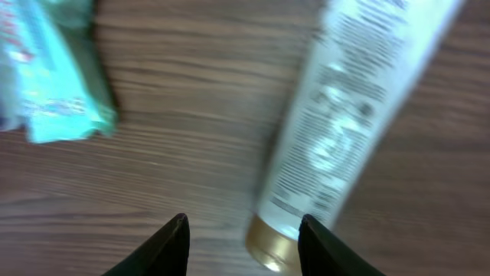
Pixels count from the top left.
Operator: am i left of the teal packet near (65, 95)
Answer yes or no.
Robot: No.
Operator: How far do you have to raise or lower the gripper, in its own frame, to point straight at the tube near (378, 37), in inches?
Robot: Up: 2.5 in.
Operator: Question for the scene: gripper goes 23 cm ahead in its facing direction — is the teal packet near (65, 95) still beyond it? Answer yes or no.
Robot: No.
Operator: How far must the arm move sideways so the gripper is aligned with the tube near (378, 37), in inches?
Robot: Right: 2.8 in.
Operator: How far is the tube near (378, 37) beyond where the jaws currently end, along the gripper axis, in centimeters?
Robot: 6.9 cm.
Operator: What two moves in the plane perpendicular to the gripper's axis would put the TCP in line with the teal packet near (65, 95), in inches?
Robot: Left: 5.2 in / up: 0.9 in.
